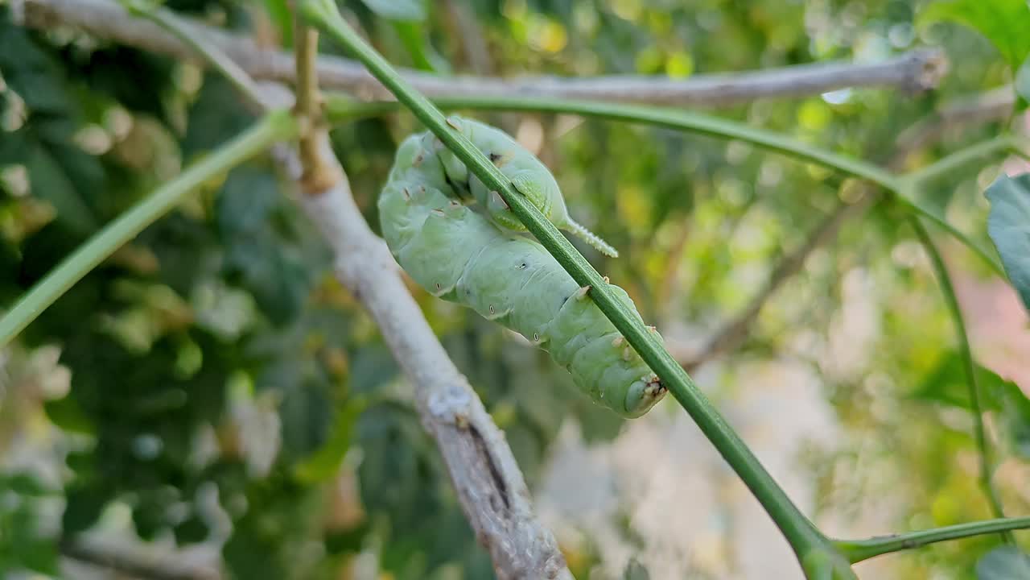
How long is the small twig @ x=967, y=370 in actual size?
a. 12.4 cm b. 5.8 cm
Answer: b
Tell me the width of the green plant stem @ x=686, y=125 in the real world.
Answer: 0.3 cm
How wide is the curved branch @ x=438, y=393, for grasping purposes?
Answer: 0.8 cm
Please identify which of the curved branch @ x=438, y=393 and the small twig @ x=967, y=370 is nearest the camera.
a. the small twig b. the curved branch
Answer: b
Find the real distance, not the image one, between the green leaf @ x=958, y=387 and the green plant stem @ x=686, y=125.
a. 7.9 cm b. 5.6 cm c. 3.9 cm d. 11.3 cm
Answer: a
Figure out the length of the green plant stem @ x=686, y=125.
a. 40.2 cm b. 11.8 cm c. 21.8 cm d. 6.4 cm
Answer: b
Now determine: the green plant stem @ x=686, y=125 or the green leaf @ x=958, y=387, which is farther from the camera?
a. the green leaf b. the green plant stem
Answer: a
